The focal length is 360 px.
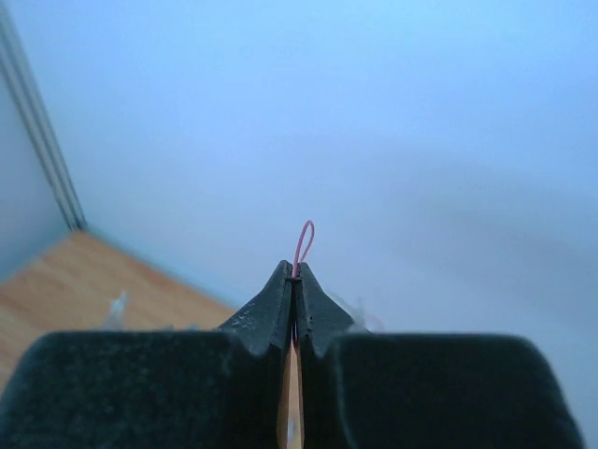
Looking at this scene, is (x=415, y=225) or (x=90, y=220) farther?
(x=90, y=220)

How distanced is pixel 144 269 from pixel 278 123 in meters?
0.496

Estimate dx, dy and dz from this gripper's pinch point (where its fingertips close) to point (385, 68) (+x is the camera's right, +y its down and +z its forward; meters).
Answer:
(0.095, -0.172, 0.210)

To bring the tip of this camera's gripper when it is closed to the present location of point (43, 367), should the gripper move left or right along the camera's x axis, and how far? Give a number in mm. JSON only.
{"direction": "left", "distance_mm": 16}

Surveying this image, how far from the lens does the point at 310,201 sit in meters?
0.505

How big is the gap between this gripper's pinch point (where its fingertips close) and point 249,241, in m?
0.478

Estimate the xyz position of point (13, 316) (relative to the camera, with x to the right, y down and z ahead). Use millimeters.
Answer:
(-523, 175, 665)

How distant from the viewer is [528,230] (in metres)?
0.388

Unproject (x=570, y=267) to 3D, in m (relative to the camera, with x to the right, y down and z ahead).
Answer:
(0.299, 0.049, 0.391)

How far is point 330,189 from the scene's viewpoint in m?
0.477

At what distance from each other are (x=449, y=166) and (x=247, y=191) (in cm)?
29.0

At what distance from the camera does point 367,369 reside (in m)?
0.031

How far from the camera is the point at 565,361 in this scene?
0.468 metres

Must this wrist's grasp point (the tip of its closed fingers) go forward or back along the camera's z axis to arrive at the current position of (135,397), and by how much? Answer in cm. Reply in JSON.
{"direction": "back", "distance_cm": 11.9}

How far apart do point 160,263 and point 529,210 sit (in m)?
0.693

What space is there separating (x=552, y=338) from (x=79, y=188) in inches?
35.51

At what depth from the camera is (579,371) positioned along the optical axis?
1.533 ft

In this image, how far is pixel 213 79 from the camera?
46.3cm

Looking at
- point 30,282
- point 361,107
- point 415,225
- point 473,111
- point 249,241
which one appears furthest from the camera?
point 30,282

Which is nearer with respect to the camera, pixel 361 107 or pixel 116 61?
pixel 361 107

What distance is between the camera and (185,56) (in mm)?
464

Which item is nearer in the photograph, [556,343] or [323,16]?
[323,16]

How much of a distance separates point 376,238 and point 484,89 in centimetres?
22.4

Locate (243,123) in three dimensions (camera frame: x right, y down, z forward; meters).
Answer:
(-0.070, -0.130, 0.481)

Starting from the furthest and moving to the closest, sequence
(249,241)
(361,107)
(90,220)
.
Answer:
1. (90,220)
2. (249,241)
3. (361,107)

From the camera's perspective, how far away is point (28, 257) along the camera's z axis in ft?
2.620

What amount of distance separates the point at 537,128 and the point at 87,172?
30.49 inches
